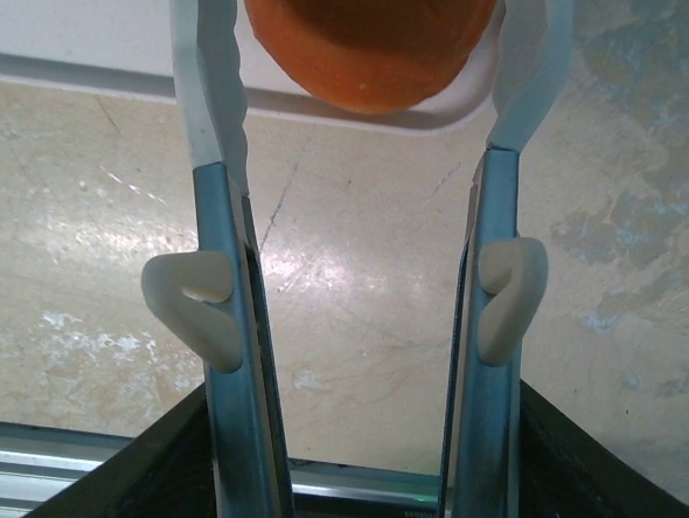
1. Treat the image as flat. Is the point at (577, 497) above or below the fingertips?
Below.
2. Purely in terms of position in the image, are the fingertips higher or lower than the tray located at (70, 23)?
Lower.
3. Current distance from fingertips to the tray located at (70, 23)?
About 19.1cm.
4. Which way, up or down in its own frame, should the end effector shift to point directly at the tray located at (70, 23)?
Up.
